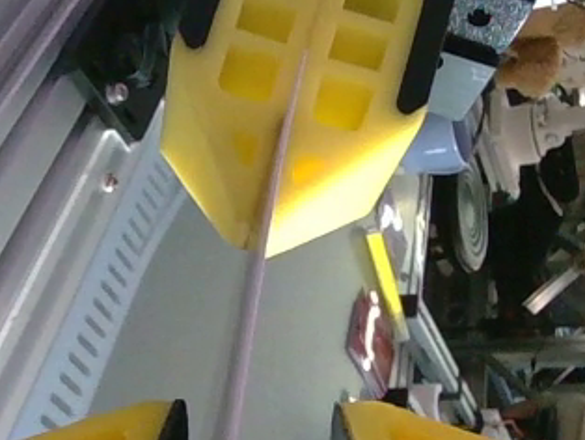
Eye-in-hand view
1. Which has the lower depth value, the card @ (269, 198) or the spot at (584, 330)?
the card @ (269, 198)
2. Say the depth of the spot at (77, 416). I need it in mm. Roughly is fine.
367 mm
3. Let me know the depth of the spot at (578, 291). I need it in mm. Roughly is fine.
3623 mm
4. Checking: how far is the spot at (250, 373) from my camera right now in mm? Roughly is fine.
532 mm
